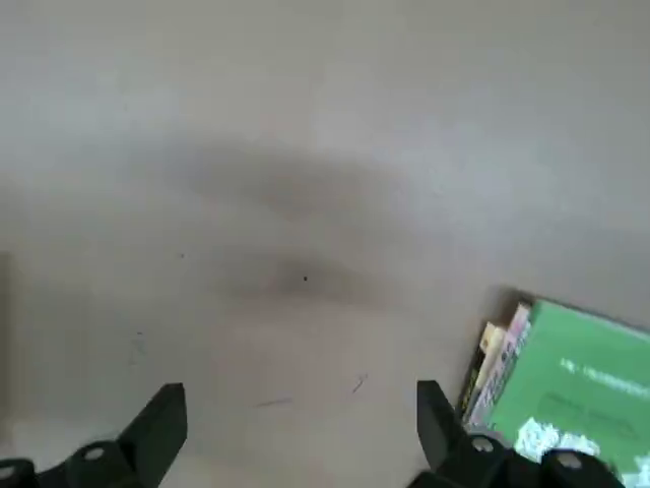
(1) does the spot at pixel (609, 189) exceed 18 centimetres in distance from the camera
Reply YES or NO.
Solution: YES
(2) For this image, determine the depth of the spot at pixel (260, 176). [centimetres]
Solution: Estimated at 30.5 centimetres.
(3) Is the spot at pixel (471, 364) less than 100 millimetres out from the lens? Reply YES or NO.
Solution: NO
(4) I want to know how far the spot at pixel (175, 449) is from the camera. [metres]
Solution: The spot at pixel (175, 449) sits about 0.131 metres away.
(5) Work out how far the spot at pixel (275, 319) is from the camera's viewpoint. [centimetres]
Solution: Maybe 32.3 centimetres.
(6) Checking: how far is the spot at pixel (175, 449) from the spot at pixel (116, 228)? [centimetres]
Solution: Approximately 24.7 centimetres.
